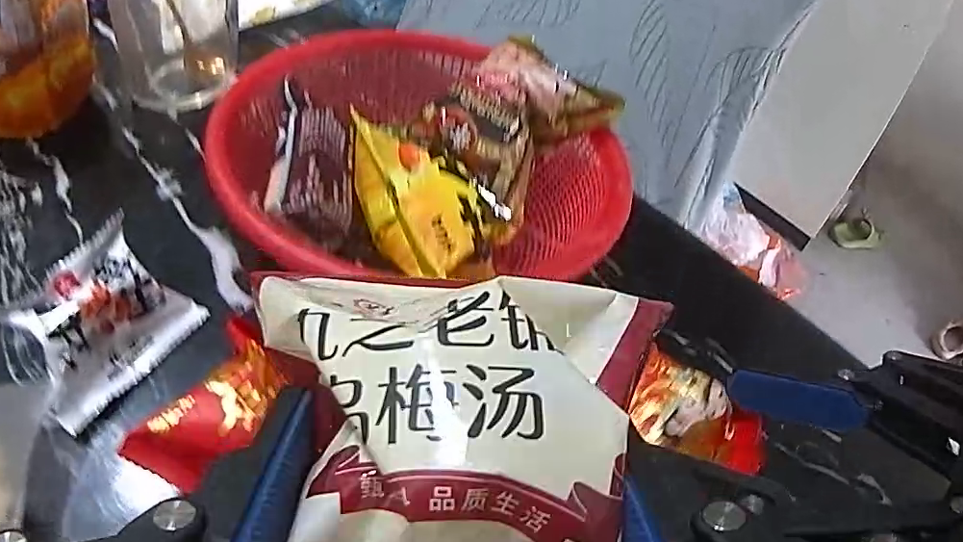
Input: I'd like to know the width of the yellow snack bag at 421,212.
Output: Approximately 0.040 metres.
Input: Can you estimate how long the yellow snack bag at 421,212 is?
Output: Approximately 0.057 metres.
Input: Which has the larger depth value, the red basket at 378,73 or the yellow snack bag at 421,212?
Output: The red basket.
